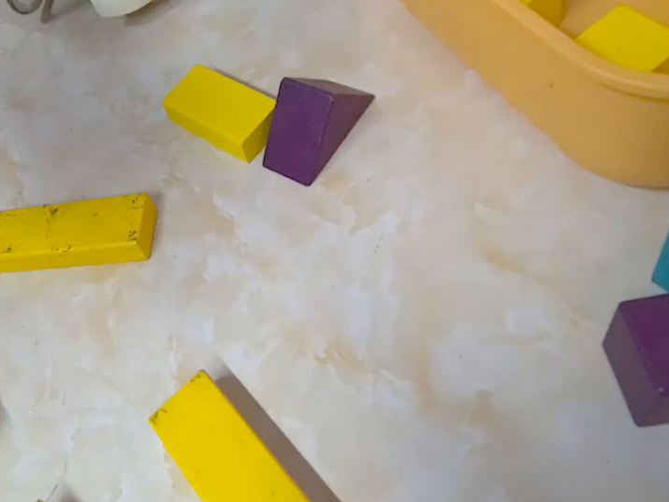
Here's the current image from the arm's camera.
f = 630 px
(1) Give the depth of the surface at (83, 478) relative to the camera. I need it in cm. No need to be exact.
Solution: The distance between the lens and the surface at (83, 478) is 24 cm.
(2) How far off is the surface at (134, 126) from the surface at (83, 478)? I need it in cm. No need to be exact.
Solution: The Euclidean distance from the surface at (83, 478) to the surface at (134, 126) measures 18 cm.
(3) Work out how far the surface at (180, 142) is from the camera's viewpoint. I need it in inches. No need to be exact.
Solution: Seen from the camera, the surface at (180, 142) lies at a depth of 13 in.
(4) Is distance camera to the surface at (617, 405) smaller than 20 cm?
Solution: no
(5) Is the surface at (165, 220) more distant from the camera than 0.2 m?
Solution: yes
